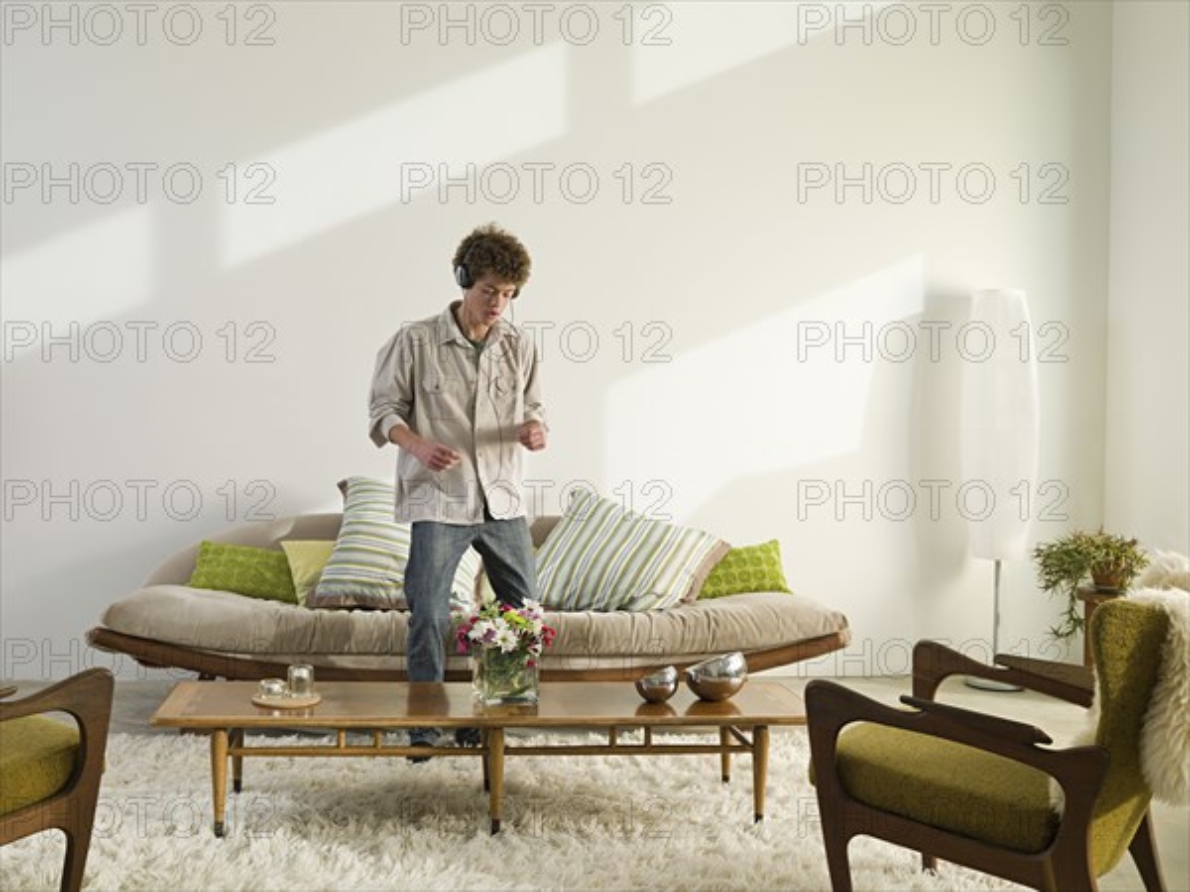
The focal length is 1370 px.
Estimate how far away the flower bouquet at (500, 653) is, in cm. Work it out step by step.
Edge pixels: (499, 601), (499, 706)
True size ≈ 27.7 cm
Size in pixels = 706 - 601 = 105 px
Distance = focal length * true size / size in pixels = 1370 * 27.7 / 105 = 361.4 cm
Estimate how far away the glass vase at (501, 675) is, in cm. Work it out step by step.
Edge pixels: (472, 678), (539, 678)
True size ≈ 17.4 cm
Size in pixels = 539 - 472 = 67 px
Distance = focal length * true size / size in pixels = 1370 * 17.4 / 67 = 355.8 cm
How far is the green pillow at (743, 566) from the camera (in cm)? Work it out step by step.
Edge pixels: (697, 597), (790, 590)
True size ≈ 36.1 cm
Size in pixels = sqrt((790 - 697)^2 + (597 - 590)^2) = 93 px
Distance = focal length * true size / size in pixels = 1370 * 36.1 / 93 = 531.8 cm
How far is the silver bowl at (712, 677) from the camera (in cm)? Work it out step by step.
Edge pixels: (685, 677), (747, 677)
True size ≈ 16.8 cm
Size in pixels = 747 - 685 = 62 px
Distance = focal length * true size / size in pixels = 1370 * 16.8 / 62 = 371.2 cm
